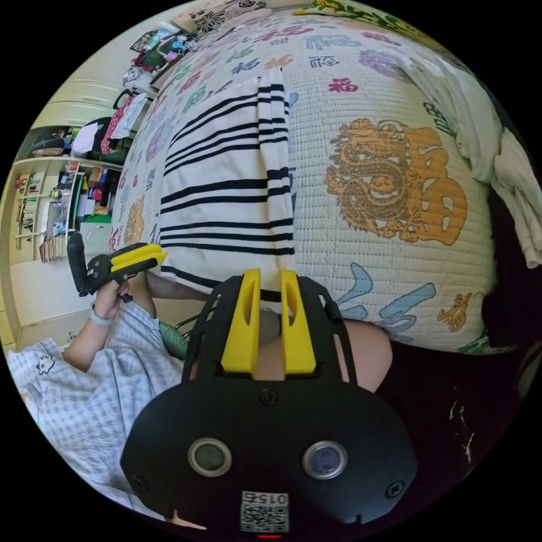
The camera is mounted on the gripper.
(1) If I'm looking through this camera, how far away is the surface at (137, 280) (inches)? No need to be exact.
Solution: 15 inches.
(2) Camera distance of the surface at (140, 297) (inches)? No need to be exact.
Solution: 14 inches.
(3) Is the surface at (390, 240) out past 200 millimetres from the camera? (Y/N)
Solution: N.
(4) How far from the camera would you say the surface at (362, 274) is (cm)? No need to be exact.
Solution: 14 centimetres.
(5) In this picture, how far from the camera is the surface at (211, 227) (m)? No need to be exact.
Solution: 0.19 metres.
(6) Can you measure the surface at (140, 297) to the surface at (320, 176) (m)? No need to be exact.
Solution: 0.52 metres.
